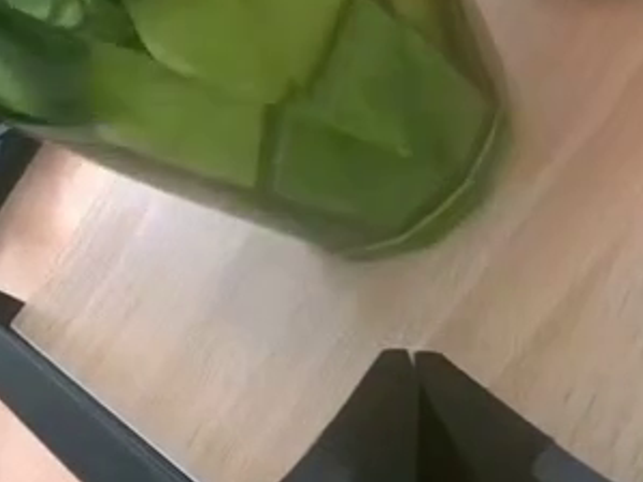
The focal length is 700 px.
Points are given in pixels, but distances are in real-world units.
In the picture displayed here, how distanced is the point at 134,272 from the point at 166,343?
0.03m

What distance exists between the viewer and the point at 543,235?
0.475ft

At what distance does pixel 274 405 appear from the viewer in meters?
0.16

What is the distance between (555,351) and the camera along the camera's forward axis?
13.2 cm

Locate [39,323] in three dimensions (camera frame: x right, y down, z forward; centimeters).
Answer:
(-8.3, 2.5, 21.1)

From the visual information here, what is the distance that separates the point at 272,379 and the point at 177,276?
0.05m

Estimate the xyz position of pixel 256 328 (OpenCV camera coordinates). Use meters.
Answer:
(-0.016, 0.021, 0.173)

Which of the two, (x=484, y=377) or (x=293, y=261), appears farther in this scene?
(x=293, y=261)

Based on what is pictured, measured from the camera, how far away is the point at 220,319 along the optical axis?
0.18 metres

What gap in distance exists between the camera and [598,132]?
148 millimetres

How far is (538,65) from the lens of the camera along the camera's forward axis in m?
0.16

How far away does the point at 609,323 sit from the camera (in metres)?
0.13

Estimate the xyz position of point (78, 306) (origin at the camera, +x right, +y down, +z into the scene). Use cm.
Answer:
(-7.1, 1.9, 20.8)

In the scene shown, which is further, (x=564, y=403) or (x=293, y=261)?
(x=293, y=261)

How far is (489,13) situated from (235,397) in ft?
0.38

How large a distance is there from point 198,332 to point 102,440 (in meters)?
0.03

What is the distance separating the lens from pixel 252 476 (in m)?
0.15

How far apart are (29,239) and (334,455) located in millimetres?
468

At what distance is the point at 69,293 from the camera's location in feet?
0.70

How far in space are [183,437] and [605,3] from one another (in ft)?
0.47
